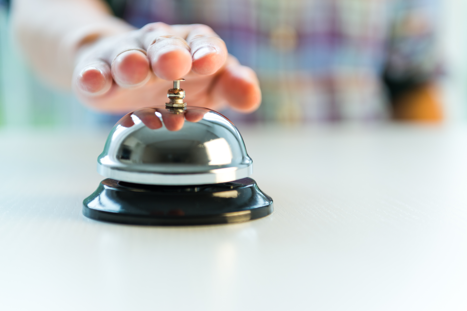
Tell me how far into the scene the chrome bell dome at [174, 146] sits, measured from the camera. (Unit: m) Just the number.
0.285
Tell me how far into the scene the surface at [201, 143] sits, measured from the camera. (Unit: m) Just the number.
0.289
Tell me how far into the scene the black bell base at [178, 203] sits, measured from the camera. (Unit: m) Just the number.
0.279
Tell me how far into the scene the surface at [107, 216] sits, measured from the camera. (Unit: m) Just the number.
0.283
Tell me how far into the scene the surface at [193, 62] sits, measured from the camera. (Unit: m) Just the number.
0.312
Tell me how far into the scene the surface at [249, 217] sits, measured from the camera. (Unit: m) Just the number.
0.288
